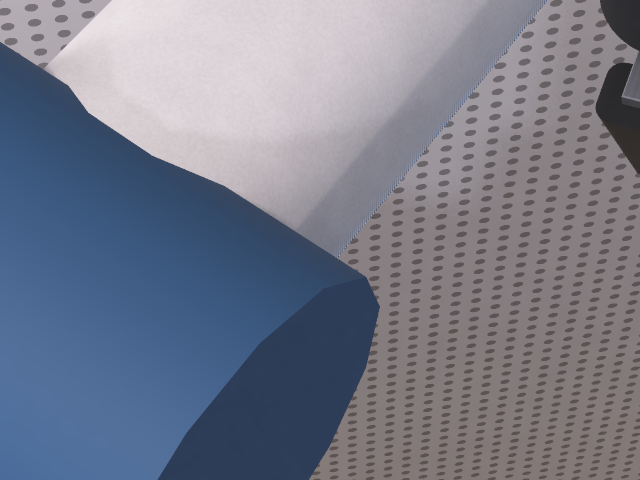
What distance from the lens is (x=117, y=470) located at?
0.438 meters

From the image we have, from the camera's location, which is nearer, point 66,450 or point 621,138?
point 66,450

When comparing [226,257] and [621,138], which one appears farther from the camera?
[621,138]

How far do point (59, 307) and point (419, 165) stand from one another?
815 mm

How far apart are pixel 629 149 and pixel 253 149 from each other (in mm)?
396

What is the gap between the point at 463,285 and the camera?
1.385m

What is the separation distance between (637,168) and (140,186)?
46.1 centimetres

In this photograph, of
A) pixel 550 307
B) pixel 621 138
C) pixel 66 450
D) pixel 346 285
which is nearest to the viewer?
pixel 66 450

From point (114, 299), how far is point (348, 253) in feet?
2.890

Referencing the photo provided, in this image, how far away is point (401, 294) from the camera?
138.2cm

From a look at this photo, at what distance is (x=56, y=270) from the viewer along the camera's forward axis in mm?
450

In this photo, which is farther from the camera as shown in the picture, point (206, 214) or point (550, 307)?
point (550, 307)

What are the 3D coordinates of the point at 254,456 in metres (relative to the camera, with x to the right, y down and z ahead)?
(-0.013, 0.043, 0.480)

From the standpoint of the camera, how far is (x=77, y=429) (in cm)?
44.0

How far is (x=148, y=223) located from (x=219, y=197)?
2.4cm

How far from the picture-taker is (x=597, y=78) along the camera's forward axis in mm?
1209

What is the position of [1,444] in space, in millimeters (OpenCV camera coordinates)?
(-58, 37, 444)

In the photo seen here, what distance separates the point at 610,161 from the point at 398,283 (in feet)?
0.499

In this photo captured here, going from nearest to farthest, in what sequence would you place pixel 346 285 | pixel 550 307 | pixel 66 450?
pixel 66 450, pixel 346 285, pixel 550 307

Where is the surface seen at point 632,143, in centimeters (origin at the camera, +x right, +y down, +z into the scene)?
(11.0, -3.4, 85.8)

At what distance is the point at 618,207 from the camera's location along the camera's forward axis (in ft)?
4.376

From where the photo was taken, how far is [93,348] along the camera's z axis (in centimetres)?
44.3

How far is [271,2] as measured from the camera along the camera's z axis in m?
0.514
